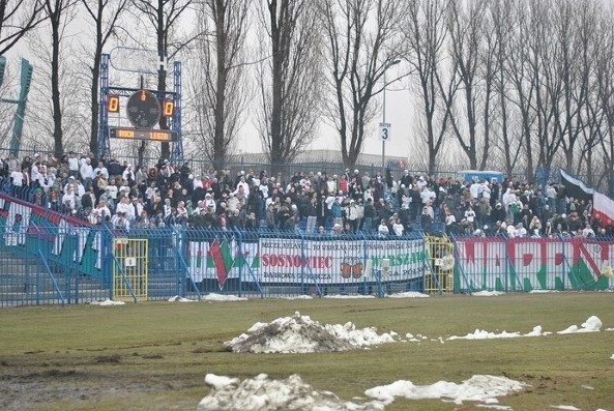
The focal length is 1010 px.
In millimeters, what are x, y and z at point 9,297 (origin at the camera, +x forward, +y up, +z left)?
(25831, -2355, 7594)

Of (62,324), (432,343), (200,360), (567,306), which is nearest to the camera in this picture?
(200,360)

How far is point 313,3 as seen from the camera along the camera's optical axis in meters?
50.0

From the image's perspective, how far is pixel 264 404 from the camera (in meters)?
9.30

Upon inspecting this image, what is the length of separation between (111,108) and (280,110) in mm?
12579

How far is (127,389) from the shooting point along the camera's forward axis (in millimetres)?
11000

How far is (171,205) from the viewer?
3450cm

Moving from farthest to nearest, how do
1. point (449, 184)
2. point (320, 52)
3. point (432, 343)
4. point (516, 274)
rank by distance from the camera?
point (320, 52)
point (449, 184)
point (516, 274)
point (432, 343)

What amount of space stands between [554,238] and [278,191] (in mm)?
10491

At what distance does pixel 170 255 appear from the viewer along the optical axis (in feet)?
96.5

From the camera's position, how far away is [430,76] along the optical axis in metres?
60.6

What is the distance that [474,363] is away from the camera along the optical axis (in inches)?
531

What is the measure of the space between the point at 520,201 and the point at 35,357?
3256cm

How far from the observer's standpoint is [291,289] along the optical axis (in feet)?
104

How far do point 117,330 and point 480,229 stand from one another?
23.6 m

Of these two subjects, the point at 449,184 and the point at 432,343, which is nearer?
the point at 432,343

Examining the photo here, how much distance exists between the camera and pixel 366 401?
33.5ft

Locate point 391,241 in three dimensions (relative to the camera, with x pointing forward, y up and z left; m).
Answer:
(33.69, -1.21, -2.83)

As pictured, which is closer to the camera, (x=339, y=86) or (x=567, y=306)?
(x=567, y=306)

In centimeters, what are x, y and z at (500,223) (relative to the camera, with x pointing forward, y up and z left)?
(4093, -71, -784)

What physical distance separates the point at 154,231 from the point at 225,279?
9.07 ft

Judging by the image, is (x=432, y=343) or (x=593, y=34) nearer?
(x=432, y=343)

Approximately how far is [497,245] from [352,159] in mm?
19748
